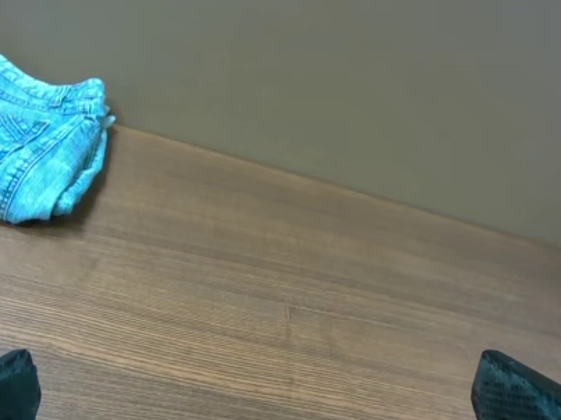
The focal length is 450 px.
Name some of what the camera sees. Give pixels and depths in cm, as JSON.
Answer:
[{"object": "plain wall", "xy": [398, 74], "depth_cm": 55.2}]

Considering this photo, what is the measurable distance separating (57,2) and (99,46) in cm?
6.2

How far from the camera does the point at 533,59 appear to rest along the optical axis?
1.788 feet

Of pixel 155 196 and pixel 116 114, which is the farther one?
pixel 116 114

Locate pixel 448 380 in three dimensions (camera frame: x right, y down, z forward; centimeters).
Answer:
(13.9, 14.1, 37.7)

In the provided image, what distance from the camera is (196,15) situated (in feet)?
1.678

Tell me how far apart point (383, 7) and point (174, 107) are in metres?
0.274

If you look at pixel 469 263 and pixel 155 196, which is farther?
pixel 469 263

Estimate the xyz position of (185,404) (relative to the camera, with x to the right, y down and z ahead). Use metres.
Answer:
(-0.059, 0.121, 0.278)

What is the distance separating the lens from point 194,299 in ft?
1.174

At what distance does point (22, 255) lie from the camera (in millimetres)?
337

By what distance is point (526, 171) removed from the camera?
62.6 cm

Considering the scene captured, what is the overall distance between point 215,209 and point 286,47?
211mm

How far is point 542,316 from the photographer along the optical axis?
51.5cm

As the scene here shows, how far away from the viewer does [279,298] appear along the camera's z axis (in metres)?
0.394

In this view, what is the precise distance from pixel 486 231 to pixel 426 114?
21.4 cm

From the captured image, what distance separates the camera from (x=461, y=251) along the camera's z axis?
23.20 inches
